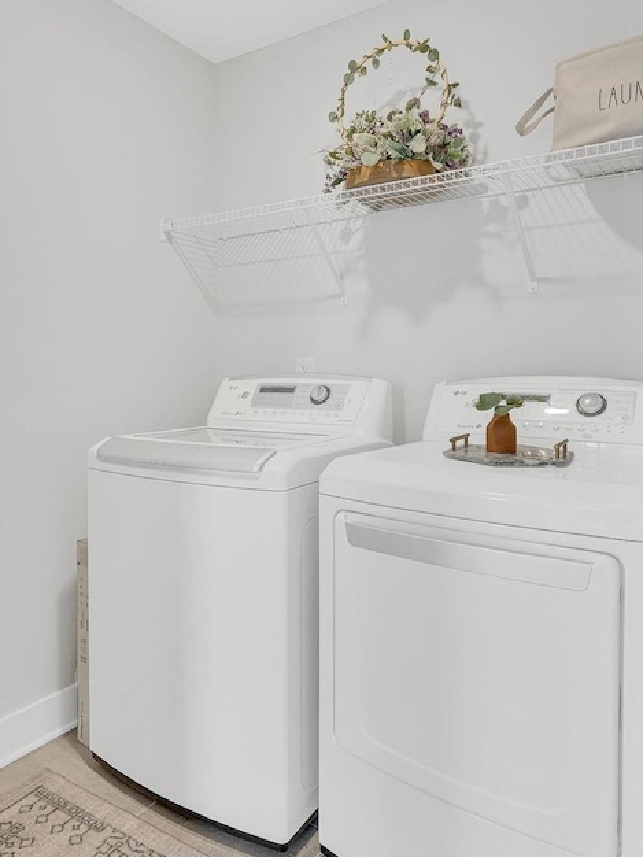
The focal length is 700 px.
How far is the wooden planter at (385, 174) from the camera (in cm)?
195.9
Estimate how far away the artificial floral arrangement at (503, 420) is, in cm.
160.6
